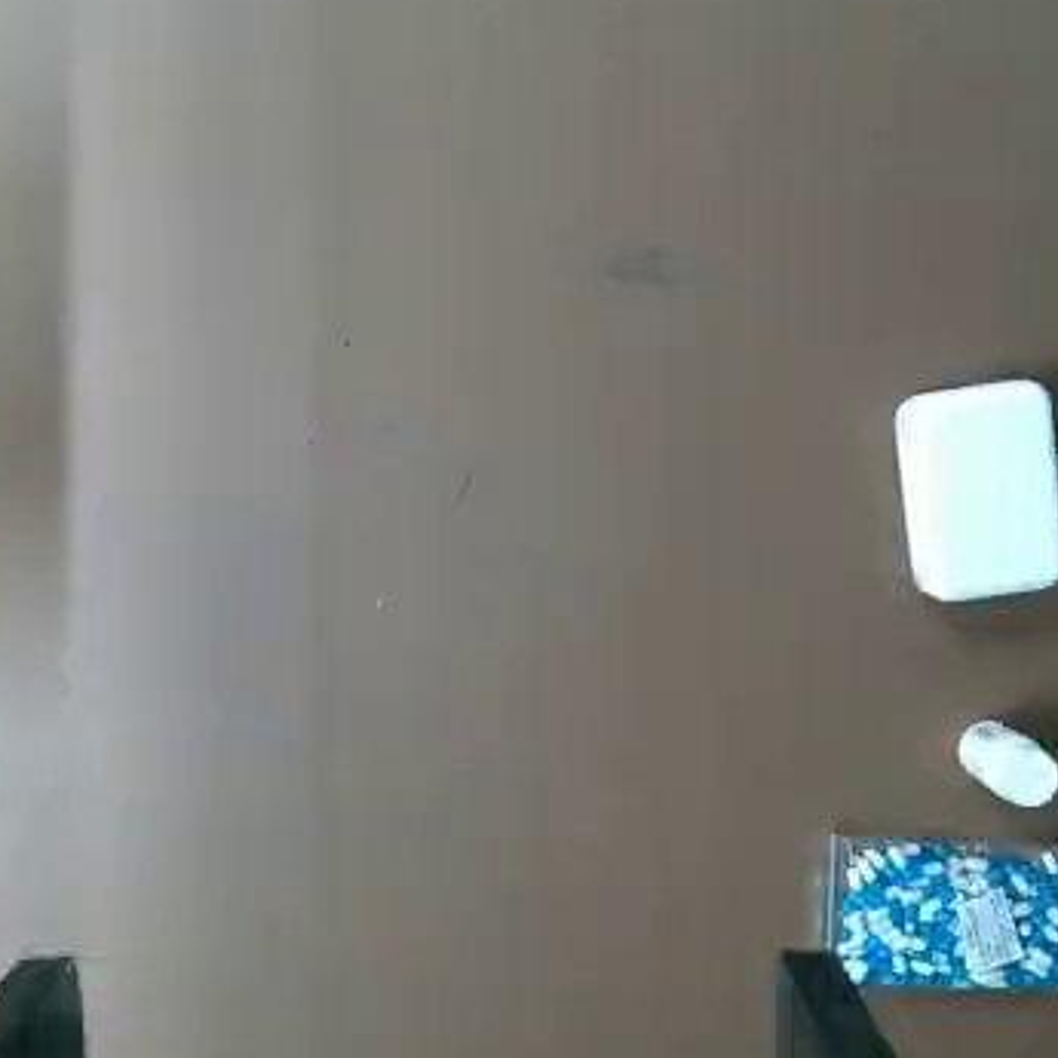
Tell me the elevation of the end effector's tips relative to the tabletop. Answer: 19.2 inches
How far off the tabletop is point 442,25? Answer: 0.0 inches
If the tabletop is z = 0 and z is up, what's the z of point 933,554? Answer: 1.0 inches
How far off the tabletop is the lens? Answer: 25.1 inches
